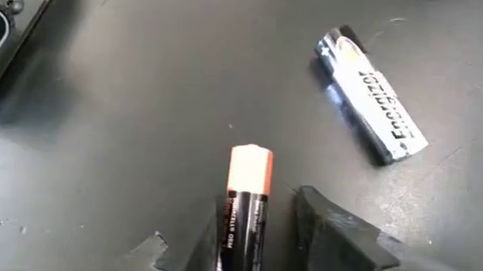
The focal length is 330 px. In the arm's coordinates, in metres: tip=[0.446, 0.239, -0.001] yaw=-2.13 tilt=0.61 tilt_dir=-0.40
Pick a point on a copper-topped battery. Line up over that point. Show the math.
Copper-topped battery: pixel (240, 233)
Where the gripper would land: (255, 209)
Offset right in the image ≈ -0.004 m
Offset up in the image ≈ -0.008 m
Image right, in the arm's axes = (cos(yaw), sin(yaw)) = (cos(-2.13), sin(-2.13)) = (-0.531, -0.848)
Image up, in the arm's axes = (-sin(yaw), cos(yaw)) = (0.848, -0.531)
Move = offset right * image right + offset up * image up = -0.004 * (-0.531, -0.848) + (-0.008) * (0.848, -0.531) = (-0.005, 0.008) m
New position = tip + move = (0.446, 0.239) + (-0.005, 0.008) = (0.441, 0.247) m
Length of the move = sqrt((-0.005)^2 + 0.008^2) = 0.009 m
Lined up already (within 0.02 m)? 0.009 < 0.02, so yes
